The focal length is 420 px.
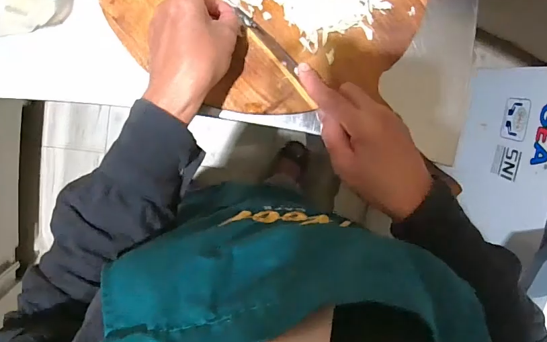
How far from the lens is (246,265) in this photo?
22.5cm

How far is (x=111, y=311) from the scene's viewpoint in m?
0.196

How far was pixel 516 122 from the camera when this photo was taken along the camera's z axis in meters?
0.602

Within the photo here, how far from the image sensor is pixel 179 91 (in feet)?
0.924

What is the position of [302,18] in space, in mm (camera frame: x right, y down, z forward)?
(28, -137, 353)

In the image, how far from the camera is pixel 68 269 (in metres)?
0.266

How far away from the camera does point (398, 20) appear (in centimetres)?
36.6

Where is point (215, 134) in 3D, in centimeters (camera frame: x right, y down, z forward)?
(-17.3, -11.2, 124.4)

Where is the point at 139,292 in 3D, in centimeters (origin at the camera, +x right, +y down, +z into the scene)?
(-7.0, 6.3, 20.3)

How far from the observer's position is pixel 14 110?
980 millimetres

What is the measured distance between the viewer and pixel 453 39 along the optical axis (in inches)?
15.42

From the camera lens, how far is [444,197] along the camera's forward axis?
308mm
